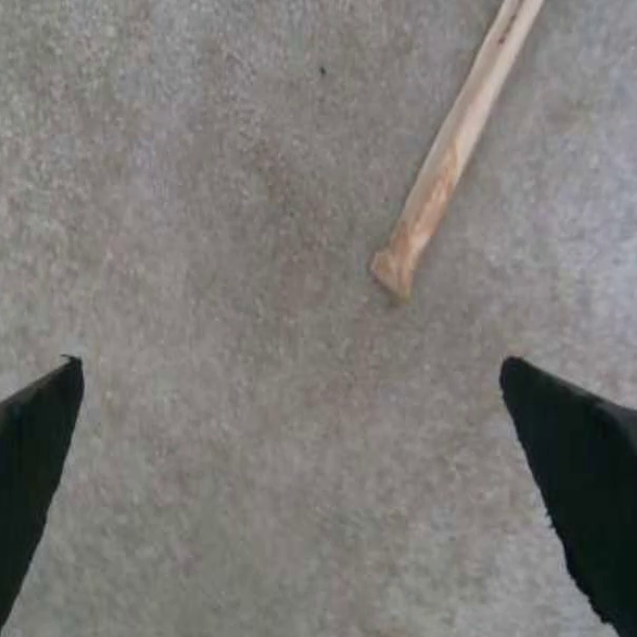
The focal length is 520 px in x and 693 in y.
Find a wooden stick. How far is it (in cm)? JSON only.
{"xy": [455, 146], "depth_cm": 25.7}
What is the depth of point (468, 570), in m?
0.281
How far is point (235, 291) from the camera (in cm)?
27.4
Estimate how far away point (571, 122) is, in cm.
25.9
